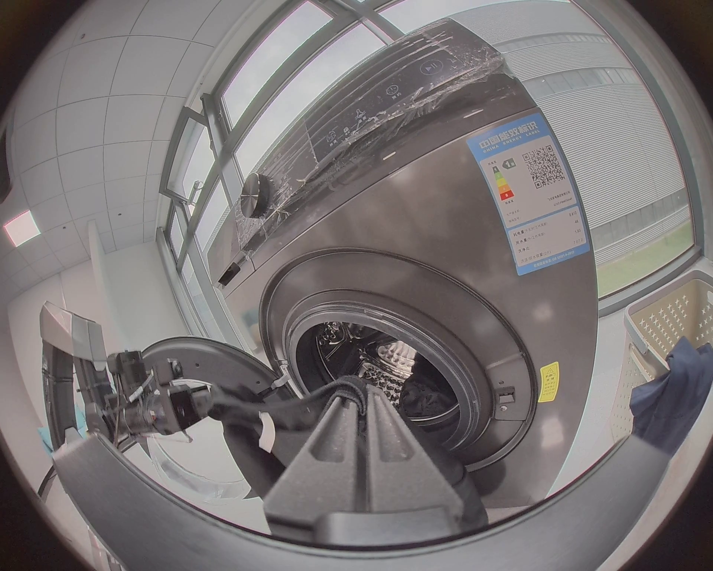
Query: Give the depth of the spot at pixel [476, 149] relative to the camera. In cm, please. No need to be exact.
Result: Around 10 cm
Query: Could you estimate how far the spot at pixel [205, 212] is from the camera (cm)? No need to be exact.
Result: Around 180 cm
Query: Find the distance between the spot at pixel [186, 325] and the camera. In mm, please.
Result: Around 2745 mm
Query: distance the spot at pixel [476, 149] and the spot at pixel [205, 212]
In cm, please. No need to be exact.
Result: Around 262 cm
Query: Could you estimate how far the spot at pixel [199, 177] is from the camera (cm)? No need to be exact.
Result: Around 163 cm
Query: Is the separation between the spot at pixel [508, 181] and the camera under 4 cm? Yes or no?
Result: No
